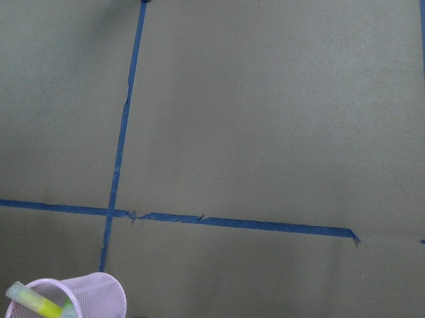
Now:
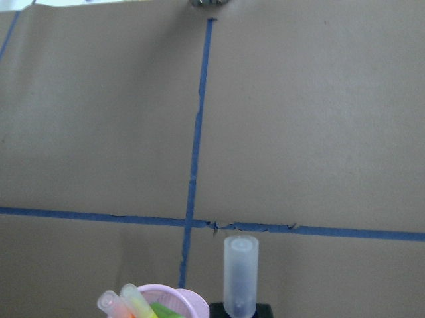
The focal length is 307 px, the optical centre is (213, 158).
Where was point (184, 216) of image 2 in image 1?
[106, 206]
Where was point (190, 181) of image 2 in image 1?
[114, 173]
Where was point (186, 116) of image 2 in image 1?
[114, 106]
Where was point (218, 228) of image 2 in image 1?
[135, 218]
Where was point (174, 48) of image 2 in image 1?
[107, 33]
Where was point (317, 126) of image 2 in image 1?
[235, 116]
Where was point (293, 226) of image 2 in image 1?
[201, 217]
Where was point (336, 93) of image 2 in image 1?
[258, 81]
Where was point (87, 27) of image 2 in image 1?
[27, 11]
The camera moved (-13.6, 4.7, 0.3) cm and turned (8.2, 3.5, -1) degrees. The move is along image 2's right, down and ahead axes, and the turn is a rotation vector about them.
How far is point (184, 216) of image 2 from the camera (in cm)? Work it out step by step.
In image 1: (106, 206)
Lens distortion: small
Corrected for the turn = (106, 206) rotated by (-8.2, -3.5, 1) degrees = (79, 252)
Disparity in x = 79 - 184 = -105 px
Pixels from centre = 79 - 213 = -134 px
Depth = (focal length × move right - pixels from centre × move ahead) / disparity = (307 × (-13.6) - (-134) × 0.3) / (-105) = (-4175.2 - (-40.2)) / (-105) = -4135 / (-105) = 39.4 cm
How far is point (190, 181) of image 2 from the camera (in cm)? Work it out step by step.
In image 1: (114, 173)
Lens distortion: small
Corrected for the turn = (114, 173) rotated by (-8.2, -3.5, 1) degrees = (90, 217)
Disparity in x = 90 - 190 = -100 px
Pixels from centre = 90 - 213 = -123 px
Depth = (focal length × move right - pixels from centre × move ahead) / disparity = (307 × (-13.6) - (-123) × 0.3) / (-100) = (-4175.2 - (-36.9)) / (-100) = -4138.3 / (-100) = 41.4 cm
